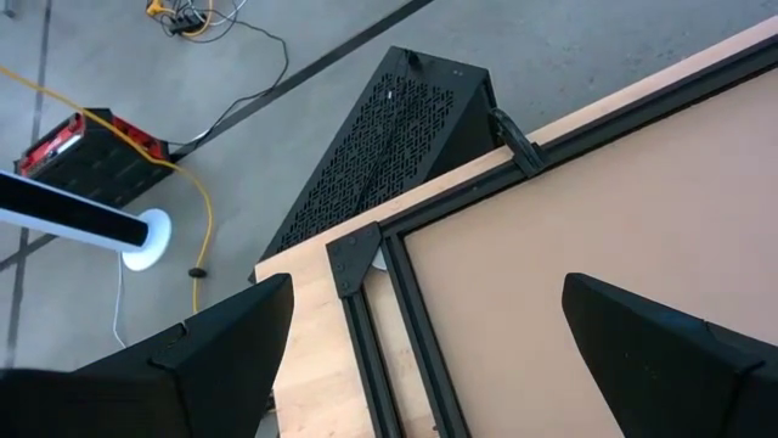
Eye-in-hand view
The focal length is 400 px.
left/right distance from the fingertips to the black frame rail at (755, 61)
Round it.
right 11 inches
How far back from the lens is the black frame rail at (755, 61)? Round it.
12 inches
